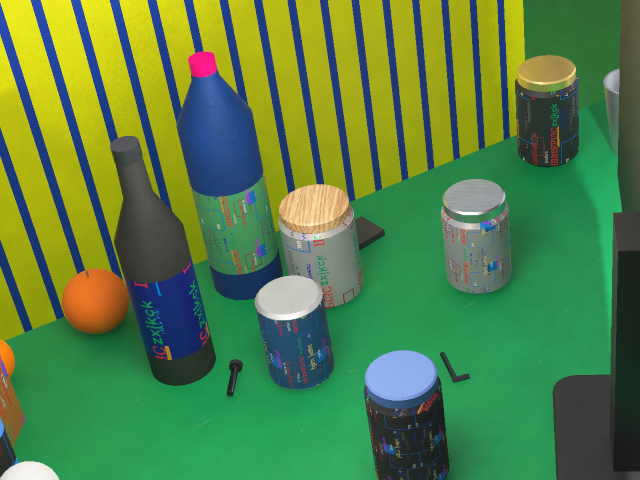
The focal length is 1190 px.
Question: How far is the bolt @ (x=234, y=370) located from the spot at pixel (x=19, y=308) (metres)? Leave out the unit.
Answer: 0.6

Question: the spot at pixel (x=557, y=156) or the bolt @ (x=234, y=370) nearer to camera
Answer: bolt @ (x=234, y=370)

Question: what's the real distance the spot at pixel (x=557, y=156) to the hex key @ (x=451, y=370)
I need it in metres. Leave out the unit.
Answer: 0.4

